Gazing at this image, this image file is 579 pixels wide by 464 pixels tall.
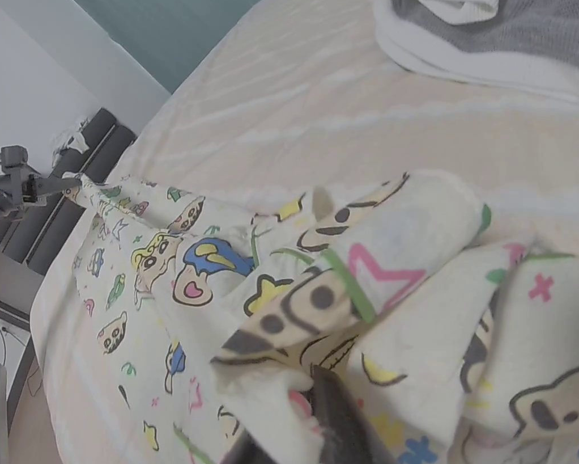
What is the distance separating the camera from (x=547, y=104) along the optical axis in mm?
130

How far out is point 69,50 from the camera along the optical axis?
1500 mm

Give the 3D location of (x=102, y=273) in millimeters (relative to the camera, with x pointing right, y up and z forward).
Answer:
(-237, -54, 336)

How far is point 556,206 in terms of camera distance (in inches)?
4.16

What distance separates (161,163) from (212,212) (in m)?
0.289

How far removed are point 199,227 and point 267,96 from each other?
21.2 cm

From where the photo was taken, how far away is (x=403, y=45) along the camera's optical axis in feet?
0.719

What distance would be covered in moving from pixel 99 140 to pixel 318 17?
1946 millimetres

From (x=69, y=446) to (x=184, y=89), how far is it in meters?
0.837

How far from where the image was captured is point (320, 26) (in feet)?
1.367

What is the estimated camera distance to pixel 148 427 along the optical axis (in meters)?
0.156

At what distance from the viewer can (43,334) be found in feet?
1.367

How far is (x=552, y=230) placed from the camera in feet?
0.337

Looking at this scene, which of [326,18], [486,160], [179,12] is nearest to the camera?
[486,160]

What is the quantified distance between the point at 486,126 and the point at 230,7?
1.735 m

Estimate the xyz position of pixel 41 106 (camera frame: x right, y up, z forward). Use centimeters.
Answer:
(-169.1, 82.5, 153.1)

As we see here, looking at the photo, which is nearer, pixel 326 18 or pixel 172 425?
pixel 172 425

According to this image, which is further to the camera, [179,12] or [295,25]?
[179,12]

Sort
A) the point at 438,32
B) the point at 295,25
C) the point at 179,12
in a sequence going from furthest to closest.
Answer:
the point at 179,12 → the point at 295,25 → the point at 438,32

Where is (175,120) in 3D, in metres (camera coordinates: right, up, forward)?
(-0.243, 0.234, 0.577)

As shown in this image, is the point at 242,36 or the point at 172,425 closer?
the point at 172,425

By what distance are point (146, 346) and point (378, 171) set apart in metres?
0.206

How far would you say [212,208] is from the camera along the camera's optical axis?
0.829 feet
